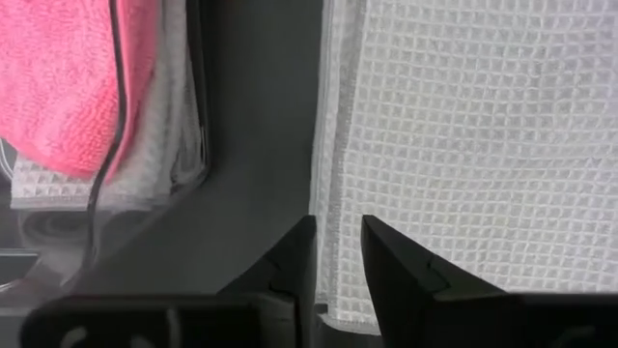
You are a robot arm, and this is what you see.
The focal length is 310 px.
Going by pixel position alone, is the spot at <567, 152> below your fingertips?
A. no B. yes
A
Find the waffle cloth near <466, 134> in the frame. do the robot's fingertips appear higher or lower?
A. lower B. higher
A
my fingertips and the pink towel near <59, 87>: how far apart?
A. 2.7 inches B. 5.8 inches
B
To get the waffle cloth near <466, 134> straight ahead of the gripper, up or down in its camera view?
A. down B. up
B
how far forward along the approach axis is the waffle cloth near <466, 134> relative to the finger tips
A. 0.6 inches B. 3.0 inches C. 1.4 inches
B
